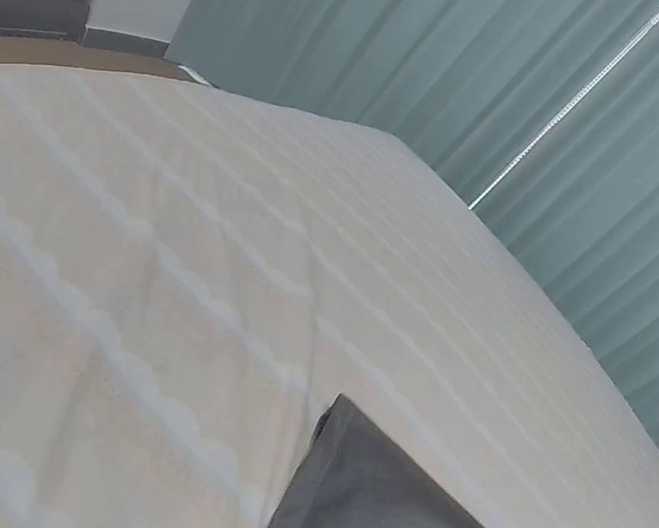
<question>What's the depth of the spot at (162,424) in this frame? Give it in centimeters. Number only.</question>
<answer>16.6</answer>
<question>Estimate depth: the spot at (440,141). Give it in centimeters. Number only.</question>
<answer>155.1</answer>
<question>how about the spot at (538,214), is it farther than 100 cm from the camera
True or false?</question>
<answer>true</answer>
